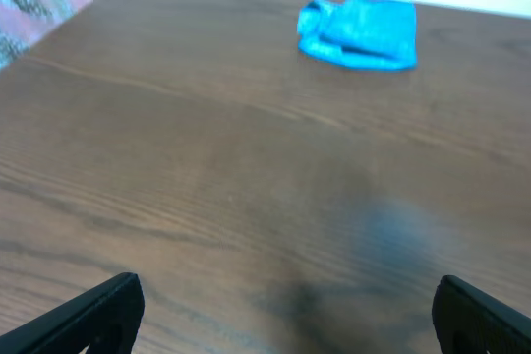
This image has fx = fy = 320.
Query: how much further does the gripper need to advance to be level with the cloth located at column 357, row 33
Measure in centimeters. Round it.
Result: About 42 centimeters.
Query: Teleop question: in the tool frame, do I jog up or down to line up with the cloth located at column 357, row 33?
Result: Up.
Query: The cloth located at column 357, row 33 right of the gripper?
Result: yep
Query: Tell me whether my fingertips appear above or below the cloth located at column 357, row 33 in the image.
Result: Below.
